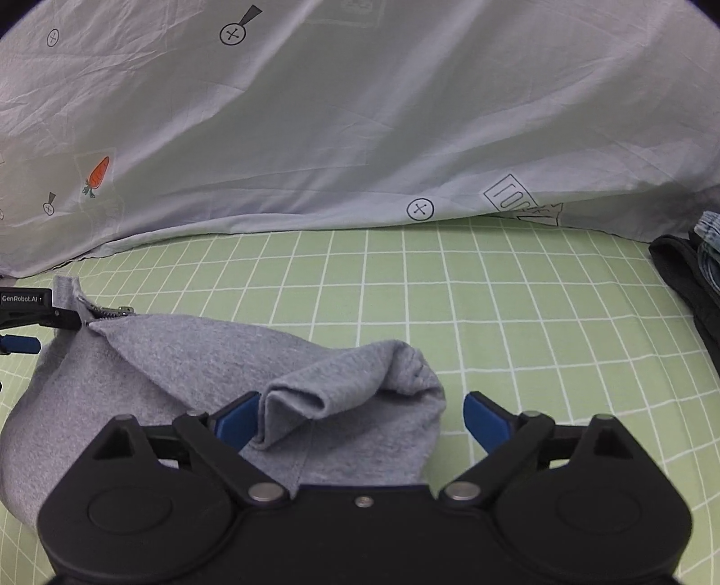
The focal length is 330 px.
Query: What distance is there between the surface at (425, 191) and the surface at (554, 185)?
Options: 6.9 cm | 27.5 cm | 13.8 cm | 54.8 cm
Result: 13.8 cm
Query: What's the z-distance of the surface at (425, 191) from the camera?
Options: 20.0 cm | 33.5 cm
Result: 33.5 cm
Query: At what distance from the camera does the surface at (463, 338) appear?
Options: 111.2 cm | 24.7 cm | 52.4 cm | 236.0 cm
Result: 24.7 cm
